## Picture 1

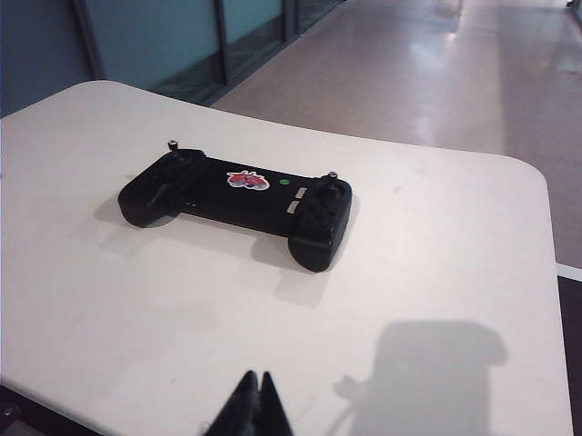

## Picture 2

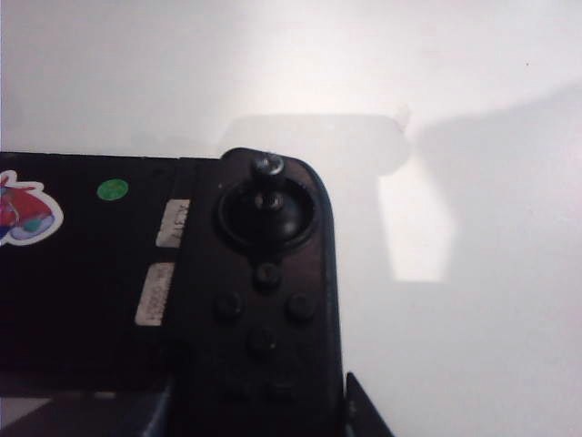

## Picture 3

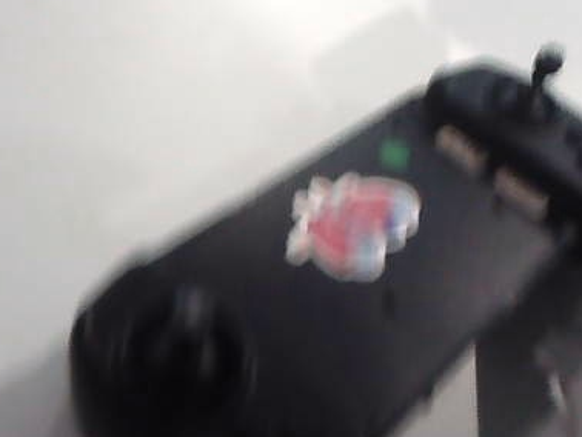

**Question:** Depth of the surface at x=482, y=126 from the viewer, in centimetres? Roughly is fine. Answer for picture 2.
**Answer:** 20

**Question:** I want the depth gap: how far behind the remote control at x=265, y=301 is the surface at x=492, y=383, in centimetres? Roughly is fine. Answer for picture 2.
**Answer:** 3

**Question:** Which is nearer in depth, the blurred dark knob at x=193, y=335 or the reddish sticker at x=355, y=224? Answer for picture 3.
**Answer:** blurred dark knob

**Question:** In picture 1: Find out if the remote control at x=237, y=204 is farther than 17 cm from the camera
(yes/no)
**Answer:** yes

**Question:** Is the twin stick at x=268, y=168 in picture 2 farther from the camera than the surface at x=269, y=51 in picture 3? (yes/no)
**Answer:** no

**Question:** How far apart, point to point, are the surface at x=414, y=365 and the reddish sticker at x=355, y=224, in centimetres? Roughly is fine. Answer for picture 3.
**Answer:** 5

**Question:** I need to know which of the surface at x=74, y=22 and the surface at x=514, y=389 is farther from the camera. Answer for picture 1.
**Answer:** surface at x=74, y=22

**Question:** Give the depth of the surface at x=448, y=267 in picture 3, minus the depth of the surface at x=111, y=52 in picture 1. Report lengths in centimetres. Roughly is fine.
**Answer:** -140

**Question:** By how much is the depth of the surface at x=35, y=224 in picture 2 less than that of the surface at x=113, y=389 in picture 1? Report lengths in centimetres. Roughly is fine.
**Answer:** 15

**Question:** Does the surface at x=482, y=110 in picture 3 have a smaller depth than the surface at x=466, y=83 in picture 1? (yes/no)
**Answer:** yes

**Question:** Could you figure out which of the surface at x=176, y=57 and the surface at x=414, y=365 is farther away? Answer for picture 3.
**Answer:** surface at x=176, y=57

